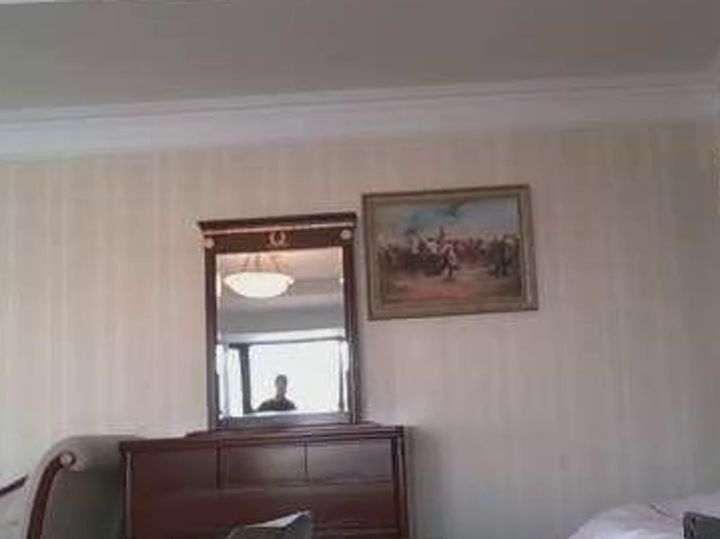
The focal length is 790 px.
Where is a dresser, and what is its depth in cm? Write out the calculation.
Pixel: (193, 487)
Edges: (126, 490), (406, 484)
Size in pixels = sqrt((406 - 126)^2 + (490 - 484)^2) = 280 px
Physical size: about 111.4 cm
Distance from the camera = focal length * physical size / size in pixels = 790 * 111.4 / 280 = 314.3 cm
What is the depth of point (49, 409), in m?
3.58
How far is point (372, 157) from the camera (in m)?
3.72
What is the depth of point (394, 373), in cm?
361.9
